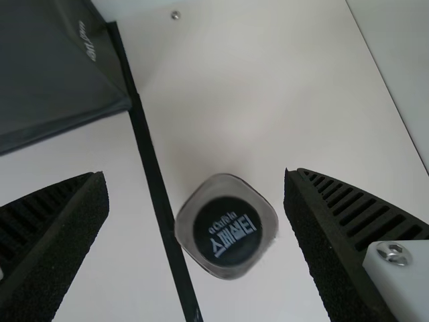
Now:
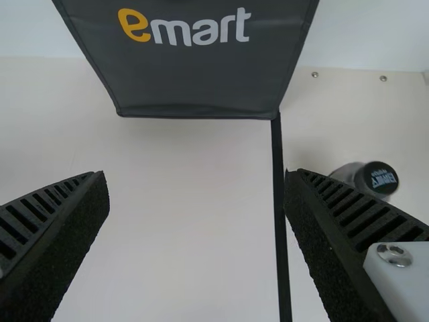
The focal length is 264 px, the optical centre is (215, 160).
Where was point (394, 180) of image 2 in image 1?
[252, 228]
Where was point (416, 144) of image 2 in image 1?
[335, 73]
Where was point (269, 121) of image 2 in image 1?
[126, 112]
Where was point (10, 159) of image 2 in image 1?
out of view
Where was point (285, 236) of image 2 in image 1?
[187, 273]
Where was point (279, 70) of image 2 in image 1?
[52, 54]
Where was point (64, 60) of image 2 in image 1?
out of view
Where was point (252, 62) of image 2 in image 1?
out of view
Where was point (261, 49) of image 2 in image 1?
out of view
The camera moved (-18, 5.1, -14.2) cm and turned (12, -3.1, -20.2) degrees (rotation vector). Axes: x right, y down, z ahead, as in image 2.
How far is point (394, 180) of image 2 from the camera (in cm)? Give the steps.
Same point in image 1: (252, 228)
Lens distortion: small
With the camera's turn undone = (252, 228) rotated by (-12, 3.1, 20.2) degrees = (232, 303)
Disparity in x = 232 − 394 = -162 px
Pixels from centre = 232 − 215 = 17 px
Depth = (focal length × move right − pixels from centre × move ahead) / disparity = (264 × (-18) − 17 × (-14.2)) / (-162) = (-4752 − (-241.4)) / (-162) = -4510.6 / (-162) = 27.8 cm
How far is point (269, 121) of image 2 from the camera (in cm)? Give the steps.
Same point in image 1: (126, 112)
Lens distortion: small
With the camera's turn undone = (126, 112) rotated by (-12, 3.1, 20.2) degrees = (155, 143)
Disparity in x = 155 − 269 = -114 px
Pixels from centre = 155 − 215 = -60 px
Depth = (focal length × move right − pixels from centre × move ahead) / disparity = (264 × (-18) − (-60) × (-14.2)) / (-114) = (-4752 − 852) / (-114) = -5604 / (-114) = 49.2 cm
